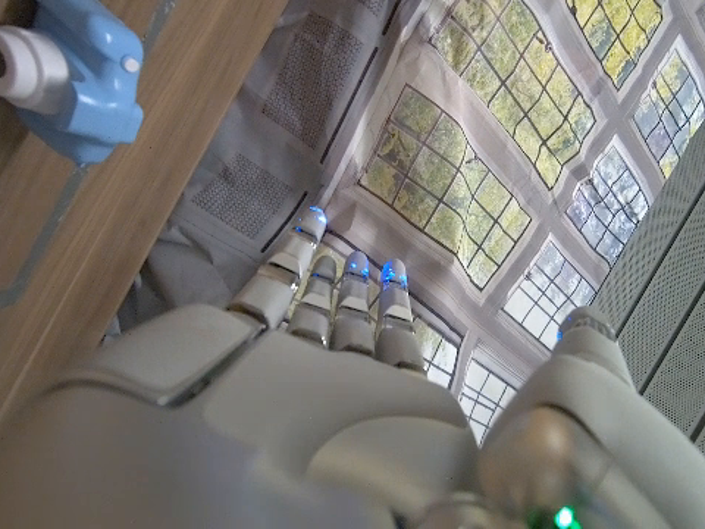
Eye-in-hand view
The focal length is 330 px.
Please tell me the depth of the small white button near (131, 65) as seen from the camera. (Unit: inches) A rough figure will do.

8 inches.

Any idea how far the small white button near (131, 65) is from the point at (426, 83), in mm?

421 millimeters.

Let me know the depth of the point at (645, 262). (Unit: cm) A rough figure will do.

126 centimeters.

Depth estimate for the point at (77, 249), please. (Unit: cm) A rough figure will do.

37 centimeters.

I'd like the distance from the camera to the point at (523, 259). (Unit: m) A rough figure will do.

0.63 meters.

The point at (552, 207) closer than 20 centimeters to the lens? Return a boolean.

False

